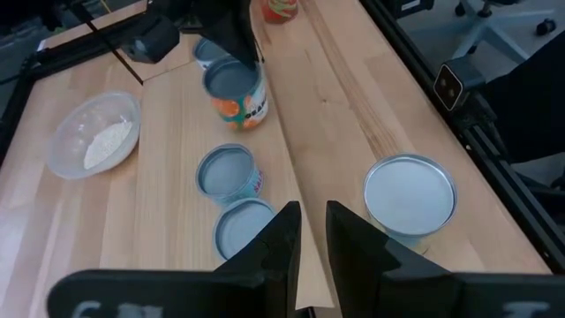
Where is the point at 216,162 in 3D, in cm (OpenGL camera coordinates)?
(-7.5, 0.0, -31.2)

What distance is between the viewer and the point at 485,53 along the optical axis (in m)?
1.343

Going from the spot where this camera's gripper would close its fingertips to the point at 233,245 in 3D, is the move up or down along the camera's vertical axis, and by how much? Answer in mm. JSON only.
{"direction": "down", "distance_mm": 56}

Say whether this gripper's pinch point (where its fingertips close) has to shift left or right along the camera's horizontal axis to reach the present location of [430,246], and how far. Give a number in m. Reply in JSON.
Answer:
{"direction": "right", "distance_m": 0.135}

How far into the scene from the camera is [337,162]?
0.354 m

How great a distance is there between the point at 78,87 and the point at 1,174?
0.702 feet

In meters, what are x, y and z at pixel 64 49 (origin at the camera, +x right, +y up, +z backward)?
(-0.520, 0.265, -0.667)

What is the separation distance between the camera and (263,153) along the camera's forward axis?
335mm

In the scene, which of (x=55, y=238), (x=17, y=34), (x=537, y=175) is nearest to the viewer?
(x=55, y=238)

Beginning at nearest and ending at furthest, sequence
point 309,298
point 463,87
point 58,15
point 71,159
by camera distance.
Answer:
point 309,298 → point 463,87 → point 71,159 → point 58,15

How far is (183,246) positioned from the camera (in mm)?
300

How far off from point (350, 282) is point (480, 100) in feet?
1.010

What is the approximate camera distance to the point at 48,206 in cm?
44.4

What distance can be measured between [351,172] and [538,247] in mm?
187

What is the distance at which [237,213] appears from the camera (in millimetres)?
272

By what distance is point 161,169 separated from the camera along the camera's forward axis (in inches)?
14.31

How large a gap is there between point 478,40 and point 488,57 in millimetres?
95

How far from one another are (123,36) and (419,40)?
4.666 feet

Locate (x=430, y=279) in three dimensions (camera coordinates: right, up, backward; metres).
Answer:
(0.022, -0.017, -0.042)

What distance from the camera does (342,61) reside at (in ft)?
1.453

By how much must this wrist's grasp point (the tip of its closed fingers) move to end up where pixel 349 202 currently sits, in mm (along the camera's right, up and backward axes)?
(63, -27, -215)

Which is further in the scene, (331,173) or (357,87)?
(357,87)

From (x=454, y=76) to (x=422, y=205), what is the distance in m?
0.176

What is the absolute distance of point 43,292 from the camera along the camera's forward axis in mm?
366

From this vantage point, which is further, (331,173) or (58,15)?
(58,15)

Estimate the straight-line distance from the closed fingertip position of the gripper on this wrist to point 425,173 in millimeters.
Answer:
156

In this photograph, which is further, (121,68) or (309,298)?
(121,68)
